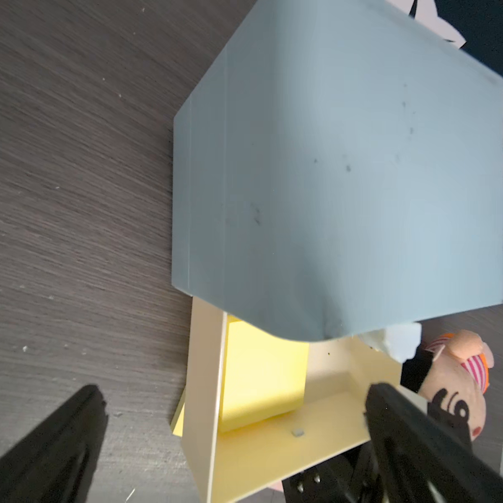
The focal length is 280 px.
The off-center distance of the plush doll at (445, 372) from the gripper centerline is 9.3 inches to the right.
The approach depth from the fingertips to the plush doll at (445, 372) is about 5.9 inches.
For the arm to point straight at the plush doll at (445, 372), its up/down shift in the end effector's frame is 6.7 inches down.
